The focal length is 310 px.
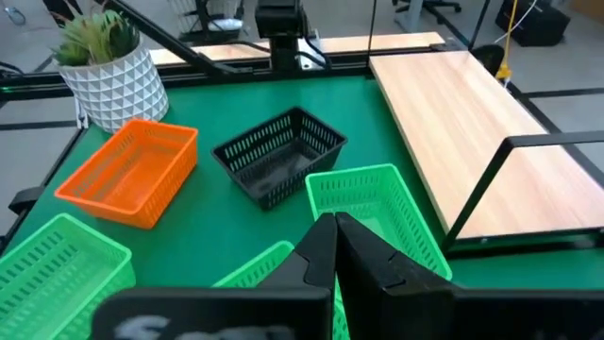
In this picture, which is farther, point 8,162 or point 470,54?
point 8,162

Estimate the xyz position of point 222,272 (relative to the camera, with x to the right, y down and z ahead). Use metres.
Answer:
(-0.092, 0.112, 0.345)

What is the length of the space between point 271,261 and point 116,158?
0.280m

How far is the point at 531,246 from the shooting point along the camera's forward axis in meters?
0.357

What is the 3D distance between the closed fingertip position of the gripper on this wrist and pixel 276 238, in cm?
27.5

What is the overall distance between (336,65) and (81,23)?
42.5 centimetres

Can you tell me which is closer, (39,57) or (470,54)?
(470,54)

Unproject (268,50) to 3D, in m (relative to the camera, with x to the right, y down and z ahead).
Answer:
(-0.078, -0.272, 0.681)

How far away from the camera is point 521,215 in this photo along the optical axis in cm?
33.2

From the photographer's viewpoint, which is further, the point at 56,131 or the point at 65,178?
the point at 56,131

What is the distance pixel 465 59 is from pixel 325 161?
1.218 feet

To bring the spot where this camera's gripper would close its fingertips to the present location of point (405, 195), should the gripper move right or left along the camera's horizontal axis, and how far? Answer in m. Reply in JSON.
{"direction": "right", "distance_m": 0.104}

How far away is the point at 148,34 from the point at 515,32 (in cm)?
291.3

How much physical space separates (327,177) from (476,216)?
168 mm

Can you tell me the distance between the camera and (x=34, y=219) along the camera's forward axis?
396mm

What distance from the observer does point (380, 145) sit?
0.479 metres

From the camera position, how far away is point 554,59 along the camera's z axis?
227.5 centimetres

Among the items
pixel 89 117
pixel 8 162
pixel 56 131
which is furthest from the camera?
pixel 56 131

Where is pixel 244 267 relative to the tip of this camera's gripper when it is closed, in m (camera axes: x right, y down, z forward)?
(-0.066, 0.071, 0.180)

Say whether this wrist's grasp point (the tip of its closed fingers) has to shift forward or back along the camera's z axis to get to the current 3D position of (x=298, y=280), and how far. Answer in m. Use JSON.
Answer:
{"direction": "back", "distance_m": 0.049}

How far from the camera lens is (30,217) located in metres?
0.397

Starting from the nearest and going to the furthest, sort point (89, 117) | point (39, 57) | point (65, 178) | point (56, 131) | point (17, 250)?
point (17, 250), point (65, 178), point (89, 117), point (56, 131), point (39, 57)

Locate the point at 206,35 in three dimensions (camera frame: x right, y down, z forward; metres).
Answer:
(-0.788, -1.110, 2.466)

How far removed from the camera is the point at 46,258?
0.328 meters

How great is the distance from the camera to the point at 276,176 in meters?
0.441

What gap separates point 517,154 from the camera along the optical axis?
39.4 cm

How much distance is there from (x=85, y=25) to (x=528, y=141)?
0.544 metres
